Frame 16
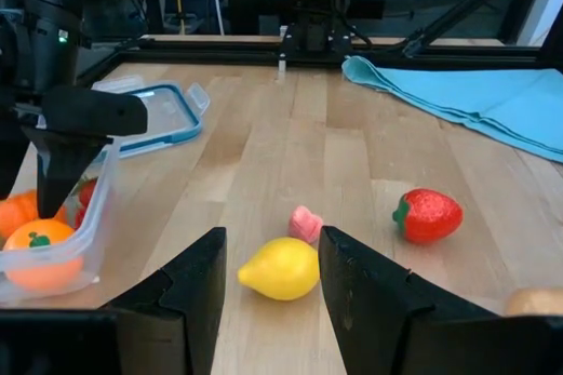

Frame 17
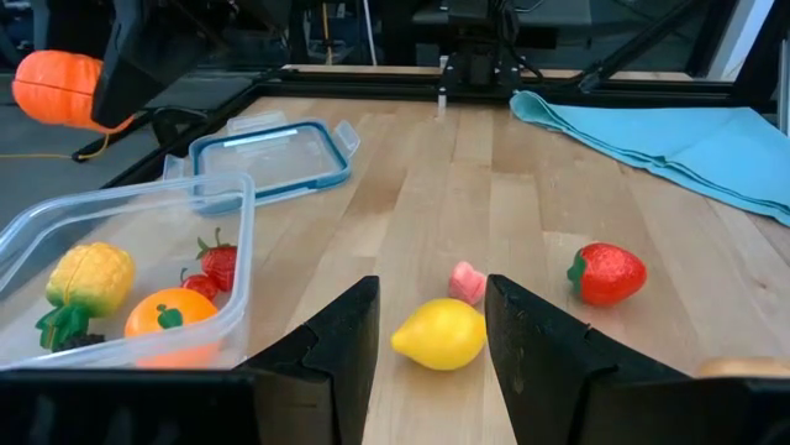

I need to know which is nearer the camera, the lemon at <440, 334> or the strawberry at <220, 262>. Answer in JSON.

{"answer": "lemon"}

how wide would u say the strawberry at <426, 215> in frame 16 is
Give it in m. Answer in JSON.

{"answer_m": 0.046}

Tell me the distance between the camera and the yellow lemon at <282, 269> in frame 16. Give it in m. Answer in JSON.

{"answer_m": 0.234}

